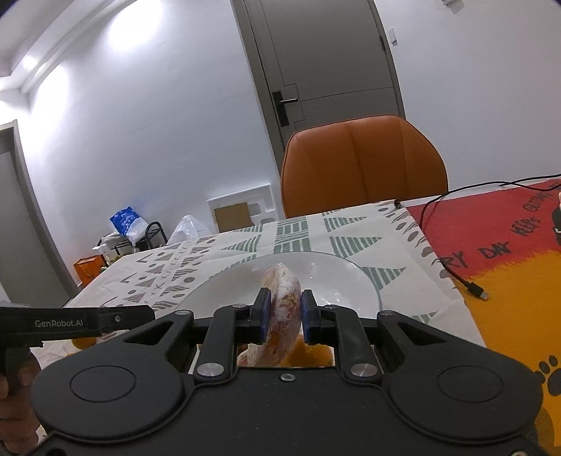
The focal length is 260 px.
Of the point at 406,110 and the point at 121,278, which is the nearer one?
the point at 121,278

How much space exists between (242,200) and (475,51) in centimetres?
160.8

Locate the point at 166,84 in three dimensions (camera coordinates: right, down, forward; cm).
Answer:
(-85.2, -103.6, 147.9)

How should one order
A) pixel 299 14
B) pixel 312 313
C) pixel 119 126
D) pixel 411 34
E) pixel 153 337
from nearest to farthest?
1. pixel 153 337
2. pixel 312 313
3. pixel 411 34
4. pixel 299 14
5. pixel 119 126

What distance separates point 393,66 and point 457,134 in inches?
29.88

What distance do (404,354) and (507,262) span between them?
29.9 cm

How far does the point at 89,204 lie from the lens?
1892mm

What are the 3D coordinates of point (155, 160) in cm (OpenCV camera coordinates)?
(-98.0, -52.7, 171.8)

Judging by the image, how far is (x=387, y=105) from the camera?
1.471 m

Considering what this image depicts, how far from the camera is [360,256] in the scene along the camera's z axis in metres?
0.338

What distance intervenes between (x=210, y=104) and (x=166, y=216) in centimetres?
91.3

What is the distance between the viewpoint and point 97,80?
1.435m

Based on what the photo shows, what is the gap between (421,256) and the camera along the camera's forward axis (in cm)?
27.8

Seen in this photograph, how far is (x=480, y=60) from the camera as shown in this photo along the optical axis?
570 mm

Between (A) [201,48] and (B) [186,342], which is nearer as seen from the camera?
(B) [186,342]

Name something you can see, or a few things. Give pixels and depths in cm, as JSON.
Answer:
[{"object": "wrapped fruit", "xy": [283, 298], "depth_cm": 12.7}]

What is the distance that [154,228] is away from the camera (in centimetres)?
190.3

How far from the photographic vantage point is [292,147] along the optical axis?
2.344 feet
